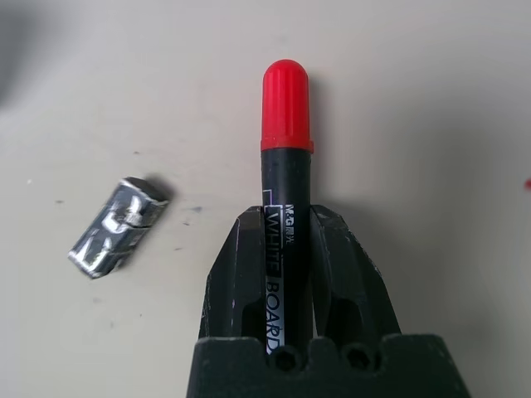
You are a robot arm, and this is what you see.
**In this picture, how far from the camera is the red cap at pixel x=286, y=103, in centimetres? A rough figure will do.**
12

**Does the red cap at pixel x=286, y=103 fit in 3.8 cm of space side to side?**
Yep.

